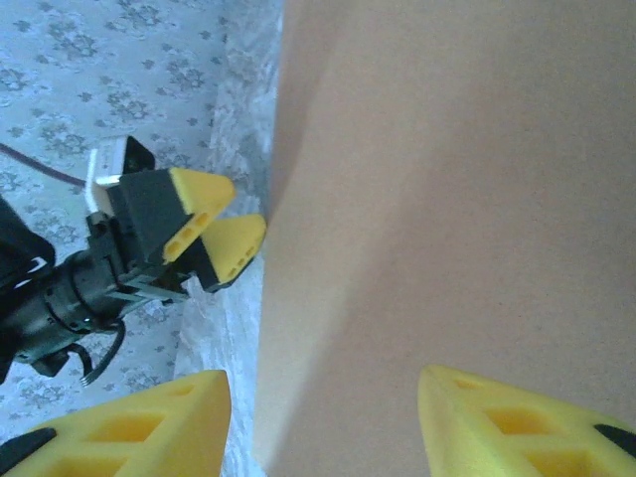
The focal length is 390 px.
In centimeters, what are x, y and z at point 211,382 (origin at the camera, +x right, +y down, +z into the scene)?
(-2.3, 3.1, 8.3)

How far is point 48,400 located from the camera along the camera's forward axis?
1.762 feet

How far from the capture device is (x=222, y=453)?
8.9cm

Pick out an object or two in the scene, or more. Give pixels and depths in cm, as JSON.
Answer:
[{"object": "board", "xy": [447, 179], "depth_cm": 17.3}]

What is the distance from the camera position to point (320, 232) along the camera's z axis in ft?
0.847

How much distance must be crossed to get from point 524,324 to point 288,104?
24.3 centimetres

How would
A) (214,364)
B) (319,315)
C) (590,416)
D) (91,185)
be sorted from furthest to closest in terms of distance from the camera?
(214,364) → (91,185) → (319,315) → (590,416)

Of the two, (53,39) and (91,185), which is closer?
(91,185)

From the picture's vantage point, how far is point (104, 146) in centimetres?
29.1

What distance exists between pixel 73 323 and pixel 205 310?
19.2 cm

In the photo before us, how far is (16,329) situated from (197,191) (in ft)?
0.548

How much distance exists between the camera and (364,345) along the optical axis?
212 mm

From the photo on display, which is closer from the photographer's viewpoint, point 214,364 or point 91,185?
point 91,185

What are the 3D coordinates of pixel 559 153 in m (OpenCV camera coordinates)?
(0.083, -0.030, 0.133)

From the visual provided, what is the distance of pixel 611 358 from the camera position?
0.116 m

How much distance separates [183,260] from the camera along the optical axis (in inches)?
12.62

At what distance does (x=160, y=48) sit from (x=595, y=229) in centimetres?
53.2

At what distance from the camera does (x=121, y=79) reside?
19.02 inches
